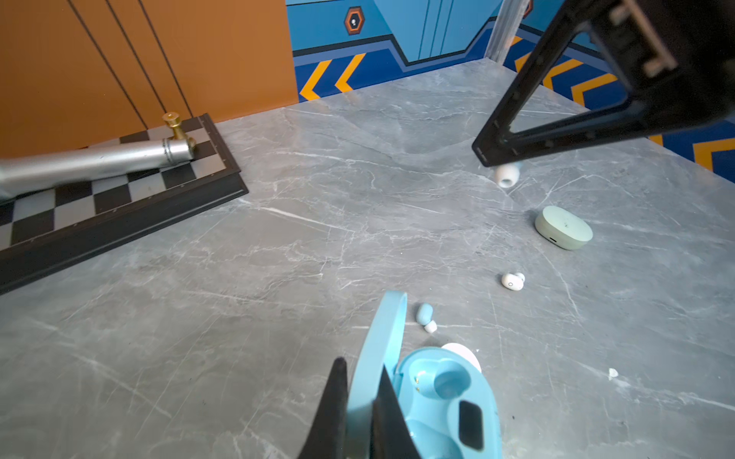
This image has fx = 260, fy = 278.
Input: which one is more distant point x=130, y=161 or the open lid at x=376, y=349
Reply in plain English.
Output: Point x=130, y=161 lies farther out.
Input: Which one's nearer, point x=337, y=26 or point x=526, y=251? Reply in plain English.
Output: That's point x=526, y=251.
Input: Depth to point x=433, y=38, please. Report lengths in m. Reply in plain English.
Output: Roughly 0.627m from the viewpoint.
Input: Estimate depth: point x=365, y=415. Report lengths in m. Reply in plain English.
Output: 0.068m or so.
